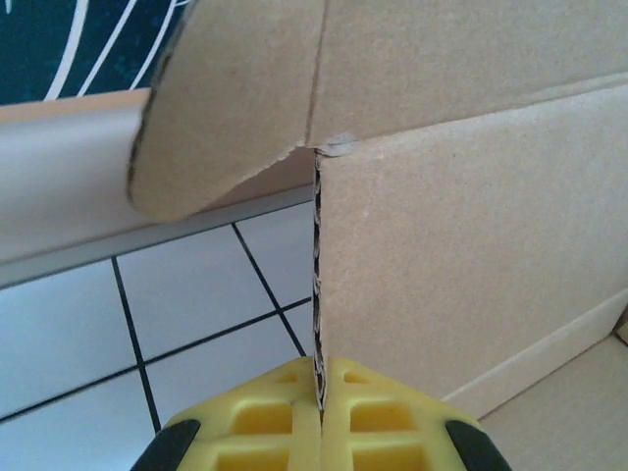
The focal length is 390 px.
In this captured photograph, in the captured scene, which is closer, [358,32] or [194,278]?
[358,32]

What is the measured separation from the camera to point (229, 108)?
0.061m

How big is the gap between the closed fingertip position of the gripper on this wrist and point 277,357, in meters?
0.181

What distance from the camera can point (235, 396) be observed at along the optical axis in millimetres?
72

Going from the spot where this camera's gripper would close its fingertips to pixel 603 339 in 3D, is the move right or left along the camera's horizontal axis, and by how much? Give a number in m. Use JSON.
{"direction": "right", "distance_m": 0.227}

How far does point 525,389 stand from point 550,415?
21 millimetres

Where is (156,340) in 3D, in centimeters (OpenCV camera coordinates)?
(-10.7, 7.1, 26.4)

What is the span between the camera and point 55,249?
309 mm

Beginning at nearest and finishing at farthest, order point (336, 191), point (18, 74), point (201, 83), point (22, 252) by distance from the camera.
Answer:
point (201, 83) < point (336, 191) < point (18, 74) < point (22, 252)

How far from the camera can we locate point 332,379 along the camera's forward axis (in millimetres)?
79

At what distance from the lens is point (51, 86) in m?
0.243

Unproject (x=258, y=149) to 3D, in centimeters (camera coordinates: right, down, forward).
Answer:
(-0.9, -1.5, 6.7)

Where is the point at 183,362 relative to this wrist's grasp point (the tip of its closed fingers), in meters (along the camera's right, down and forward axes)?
(-0.086, 0.049, 0.163)

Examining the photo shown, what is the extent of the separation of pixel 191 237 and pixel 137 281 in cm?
5.7

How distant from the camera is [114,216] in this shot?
0.326 metres

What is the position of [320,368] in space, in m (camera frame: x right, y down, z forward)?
(0.002, 0.028, 0.082)

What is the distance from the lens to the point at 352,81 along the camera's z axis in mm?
68

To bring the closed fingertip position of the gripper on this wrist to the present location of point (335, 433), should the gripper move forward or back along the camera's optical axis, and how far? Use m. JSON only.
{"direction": "back", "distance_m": 0.033}

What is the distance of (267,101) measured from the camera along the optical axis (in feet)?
0.205

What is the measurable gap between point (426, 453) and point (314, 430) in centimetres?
1.7

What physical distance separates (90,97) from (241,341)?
0.195 m

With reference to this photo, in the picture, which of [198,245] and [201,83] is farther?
[198,245]

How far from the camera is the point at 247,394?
7.3cm

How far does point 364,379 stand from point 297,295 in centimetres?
22.5

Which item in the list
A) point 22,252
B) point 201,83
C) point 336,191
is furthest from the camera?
point 22,252

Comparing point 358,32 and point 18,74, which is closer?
point 358,32

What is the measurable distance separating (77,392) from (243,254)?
0.148 meters
